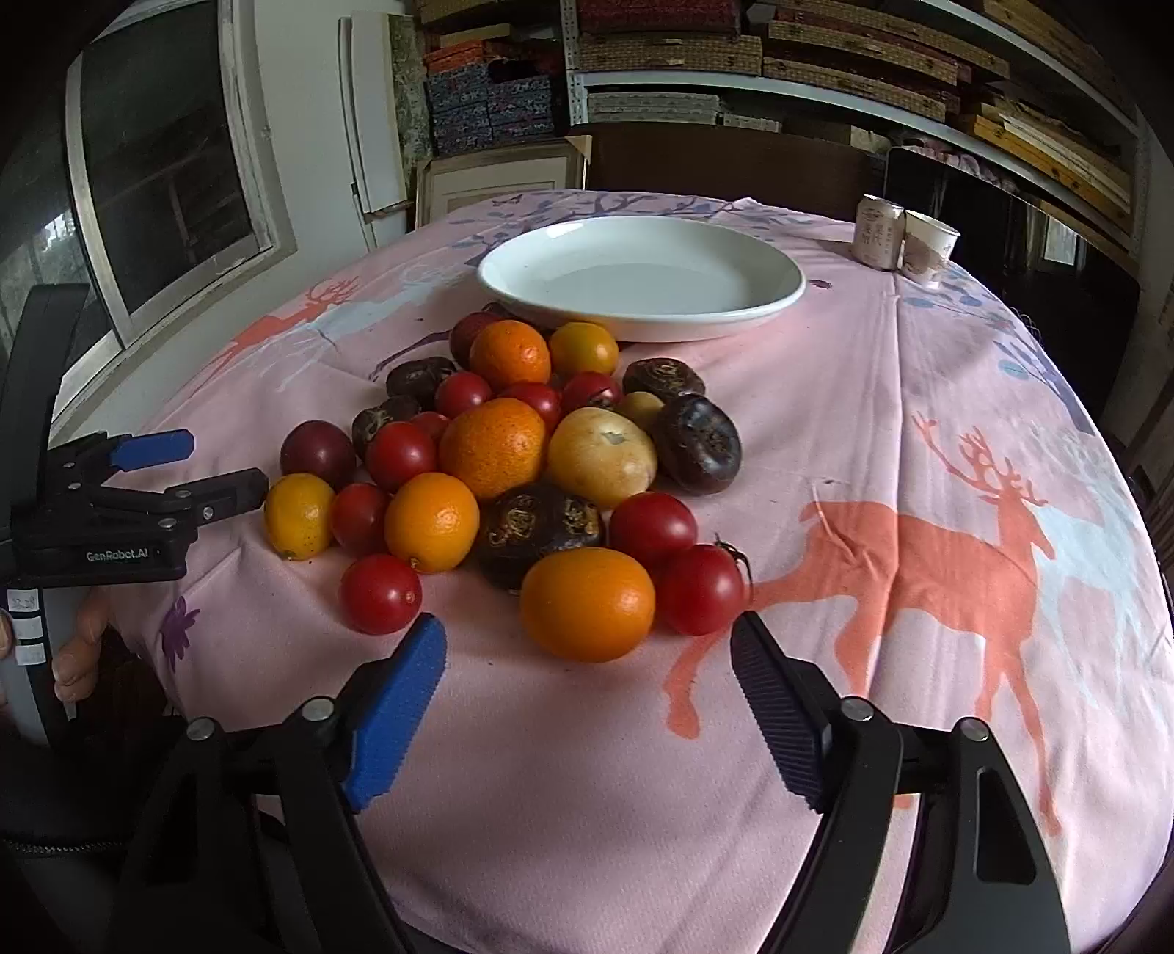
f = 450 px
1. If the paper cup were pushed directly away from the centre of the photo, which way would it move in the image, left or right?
right
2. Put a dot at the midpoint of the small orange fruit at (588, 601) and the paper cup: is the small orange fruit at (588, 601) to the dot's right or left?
left
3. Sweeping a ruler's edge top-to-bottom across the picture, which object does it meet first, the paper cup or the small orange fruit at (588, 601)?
the paper cup
